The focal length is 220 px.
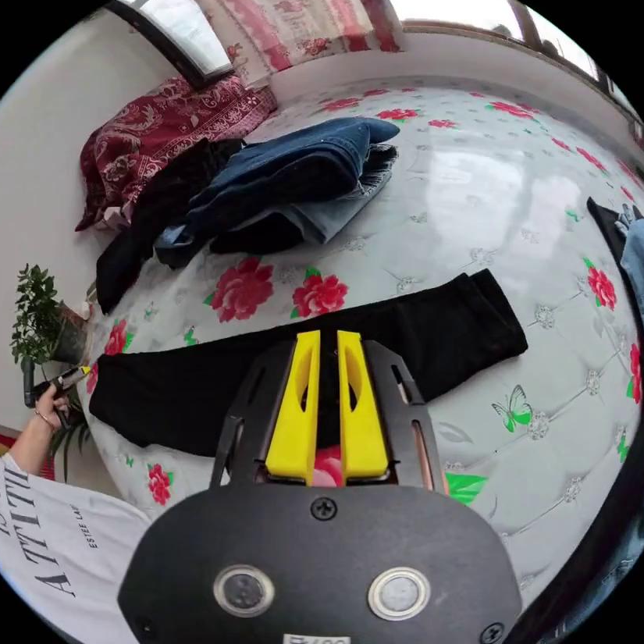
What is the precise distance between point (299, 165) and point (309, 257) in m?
0.18

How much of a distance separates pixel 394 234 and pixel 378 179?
0.377ft

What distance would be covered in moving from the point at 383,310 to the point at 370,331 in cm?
3.6

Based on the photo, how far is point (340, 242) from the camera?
0.39 meters

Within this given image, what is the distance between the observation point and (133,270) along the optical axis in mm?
665

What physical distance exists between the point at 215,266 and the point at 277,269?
0.632ft

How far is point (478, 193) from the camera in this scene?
34.0cm

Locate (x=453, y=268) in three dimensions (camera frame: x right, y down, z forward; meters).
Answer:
(0.198, -0.084, 0.297)

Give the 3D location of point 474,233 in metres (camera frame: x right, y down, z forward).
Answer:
(0.257, -0.154, 0.309)

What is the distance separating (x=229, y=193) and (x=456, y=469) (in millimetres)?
486

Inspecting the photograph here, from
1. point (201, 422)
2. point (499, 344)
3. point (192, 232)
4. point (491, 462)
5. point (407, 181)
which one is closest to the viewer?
point (491, 462)

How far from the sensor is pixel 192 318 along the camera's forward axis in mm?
441

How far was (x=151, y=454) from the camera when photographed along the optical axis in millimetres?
327

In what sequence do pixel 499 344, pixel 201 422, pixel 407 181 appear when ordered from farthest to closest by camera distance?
1. pixel 407 181
2. pixel 201 422
3. pixel 499 344

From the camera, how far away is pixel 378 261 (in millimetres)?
343

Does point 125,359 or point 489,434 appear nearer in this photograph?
point 489,434

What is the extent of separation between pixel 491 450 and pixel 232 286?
0.51 metres

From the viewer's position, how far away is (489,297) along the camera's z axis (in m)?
0.25

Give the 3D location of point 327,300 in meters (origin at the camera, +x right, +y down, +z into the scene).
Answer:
(0.009, -0.034, 0.344)

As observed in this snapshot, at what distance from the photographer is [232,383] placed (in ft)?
1.08

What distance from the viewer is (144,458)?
329 millimetres
